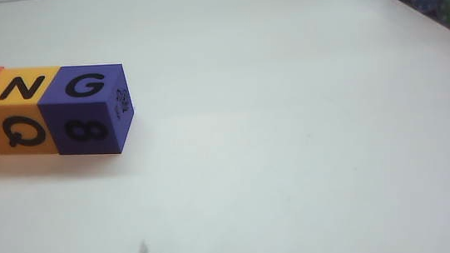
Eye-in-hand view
gripper aperture needed for the block located at x=86, y=109 in millimeters? 75 millimeters
